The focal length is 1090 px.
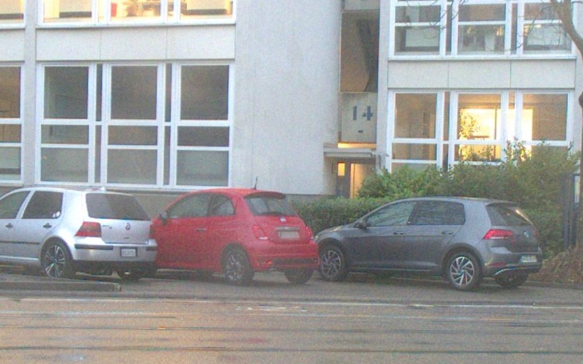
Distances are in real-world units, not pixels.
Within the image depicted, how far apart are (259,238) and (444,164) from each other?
14.7 m

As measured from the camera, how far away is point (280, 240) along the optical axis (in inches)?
676

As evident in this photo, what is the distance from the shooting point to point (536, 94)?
3005 centimetres

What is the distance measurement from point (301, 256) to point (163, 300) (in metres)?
3.37

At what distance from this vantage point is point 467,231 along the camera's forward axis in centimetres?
1736

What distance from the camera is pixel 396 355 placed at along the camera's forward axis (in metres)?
9.77

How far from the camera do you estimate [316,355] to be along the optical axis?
31.6ft

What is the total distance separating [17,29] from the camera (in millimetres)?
27064

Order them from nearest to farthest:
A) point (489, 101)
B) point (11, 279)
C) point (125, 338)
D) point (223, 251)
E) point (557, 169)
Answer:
point (125, 338) → point (11, 279) → point (223, 251) → point (557, 169) → point (489, 101)

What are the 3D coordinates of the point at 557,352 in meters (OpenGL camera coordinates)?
(2.53, -1.55, -10.27)

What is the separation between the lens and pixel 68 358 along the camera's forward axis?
30.0 feet

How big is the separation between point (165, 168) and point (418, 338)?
51.0ft

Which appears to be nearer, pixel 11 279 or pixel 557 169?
pixel 11 279

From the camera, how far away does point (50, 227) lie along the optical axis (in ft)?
55.0

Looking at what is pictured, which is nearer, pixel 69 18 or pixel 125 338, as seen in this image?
pixel 125 338

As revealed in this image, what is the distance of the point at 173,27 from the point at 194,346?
16.4m

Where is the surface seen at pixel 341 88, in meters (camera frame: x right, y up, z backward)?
(1.68, 3.01, -36.79)

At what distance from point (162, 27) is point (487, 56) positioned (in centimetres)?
968

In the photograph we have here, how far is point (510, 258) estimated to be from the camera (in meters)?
17.1

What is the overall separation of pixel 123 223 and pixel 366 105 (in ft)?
54.4

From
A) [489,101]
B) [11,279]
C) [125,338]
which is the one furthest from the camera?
[489,101]

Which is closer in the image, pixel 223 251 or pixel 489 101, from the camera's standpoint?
pixel 223 251

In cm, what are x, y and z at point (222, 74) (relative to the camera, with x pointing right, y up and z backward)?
(-182, 271, -2898)
